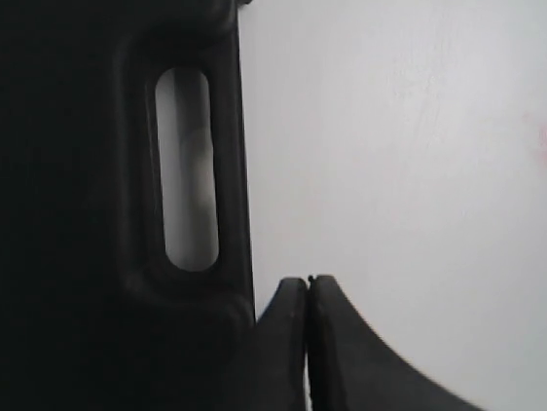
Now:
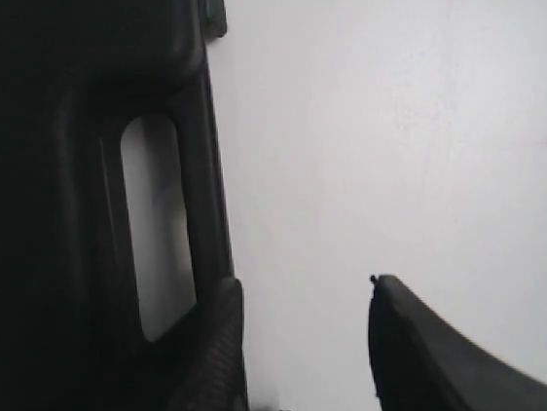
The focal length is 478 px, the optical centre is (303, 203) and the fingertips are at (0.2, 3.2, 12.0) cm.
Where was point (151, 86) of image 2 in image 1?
[193, 37]
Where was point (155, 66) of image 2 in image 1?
[198, 20]
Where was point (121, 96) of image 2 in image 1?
[167, 43]
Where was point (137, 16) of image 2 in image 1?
out of view
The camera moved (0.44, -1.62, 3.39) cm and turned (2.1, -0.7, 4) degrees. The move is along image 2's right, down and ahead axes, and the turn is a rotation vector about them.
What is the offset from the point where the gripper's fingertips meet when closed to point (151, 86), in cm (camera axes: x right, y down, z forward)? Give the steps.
In image 1: (193, 37)
Lens distortion: small
With the camera's turn undone = (193, 37) rotated by (-2.1, 0.7, -4) degrees = (190, 65)
Shift in x = 190 - 151 = 39 px
Pixels from centre = 190 - 303 = -113 px
Depth = (focal length * move right - pixels from centre * move ahead) / shift = (478 * 0.44 - (-113) * 3.39) / 39 = (210.32 - (-383.07)) / 39 = 593.39 / 39 = 15.2 cm
Right of the camera = (x - centre x) * depth / focal length = (151 - 303) * 15.2 / 478 = -4.8 cm
Down from the camera = (y - centre y) * depth / focal length = (86 - 203) * 15.2 / 478 = -3.7 cm
From the fingertips = (right, down, depth) - fingertips = (-4.8, -3.7, 15.2) - (0.2, 3.2, 12.0) = (-5.0, -6.9, 3.2) cm
Would closing now pinch that exact spot? no
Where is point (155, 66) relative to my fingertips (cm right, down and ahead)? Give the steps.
In image 1: (198, 20)
Lens distortion: small
With the camera's turn undone = (198, 20) rotated by (-2.1, 0.7, -4) degrees = (194, 48)
Shift in x = 194 - 155 = 39 px
Pixels from centre = 194 - 303 = -109 px
Depth = (focal length * move right - pixels from centre * move ahead) / shift = (478 * 0.44 - (-109) * 3.39) / 39 = (210.32 - (-369.51)) / 39 = 579.83 / 39 = 14.9 cm
Right of the camera = (x - centre x) * depth / focal length = (155 - 303) * 14.9 / 478 = -4.6 cm
Down from the camera = (y - centre y) * depth / focal length = (66 - 203) * 14.9 / 478 = -4.3 cm
From the fingertips = (right, down, depth) - fingertips = (-4.6, -4.3, 14.9) - (0.2, 3.2, 12.0) = (-4.8, -7.5, 2.9) cm
Would closing now pinch that exact spot? no
